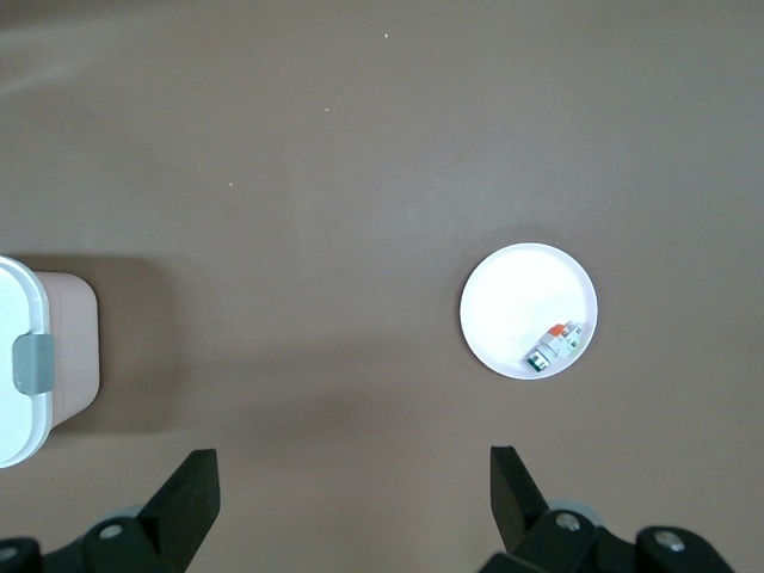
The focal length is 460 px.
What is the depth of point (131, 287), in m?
0.65
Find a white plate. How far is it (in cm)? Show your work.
Pixel: (529, 287)
Edge pixels: (460, 311), (597, 311)
Size in pixels = 597 − 460 = 137 px
True size ≈ 18.6 cm
Depth = focal length × true size / size in pixels = 460 × 18.6 / 137 = 62.5 cm
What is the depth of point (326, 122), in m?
0.63
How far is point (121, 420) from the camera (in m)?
0.66
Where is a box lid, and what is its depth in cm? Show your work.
Pixel: (25, 313)
Edge pixels: (26, 267), (26, 457)
Size in pixels = 457 − 267 = 190 px
True size ≈ 21.0 cm
Depth = focal length × true size / size in pixels = 460 × 21.0 / 190 = 50.8 cm
